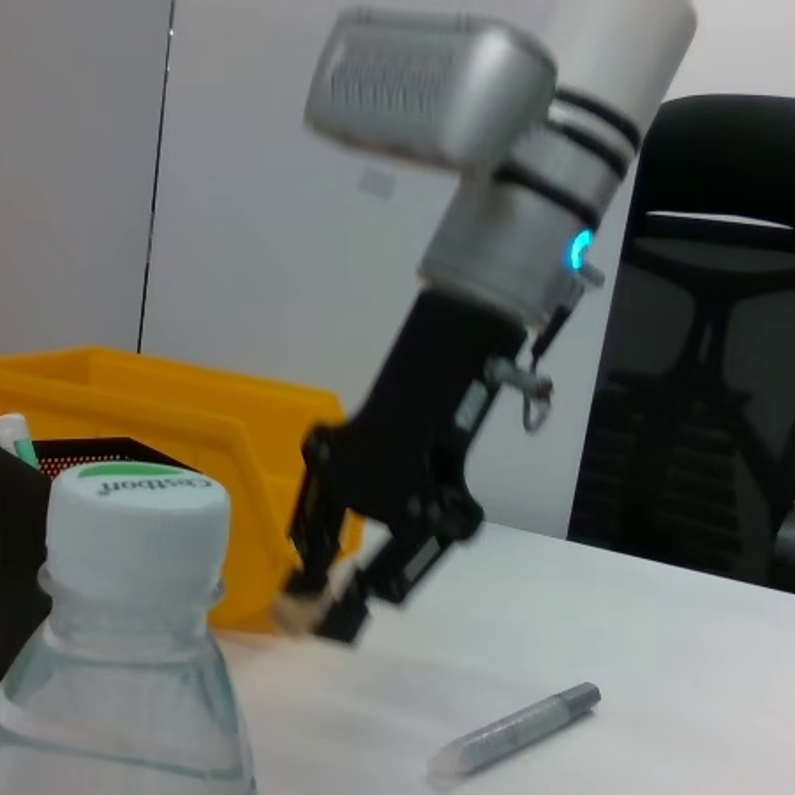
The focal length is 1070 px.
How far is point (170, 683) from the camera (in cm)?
18.6
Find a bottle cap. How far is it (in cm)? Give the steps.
Location: (134, 529)
Opposite edges: (48, 525), (225, 543)
Size in the image = sqrt((225 - 48)**2 + (543 - 525)**2) = 178 px
Actual size ~ 3.0 cm
Depth = focal length * actual size / size in the image = 1070 * 3.0 / 178 = 18.0 cm
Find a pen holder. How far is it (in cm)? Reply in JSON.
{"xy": [14, 607], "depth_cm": 46.5}
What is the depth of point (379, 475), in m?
0.449
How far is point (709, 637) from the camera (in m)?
0.672
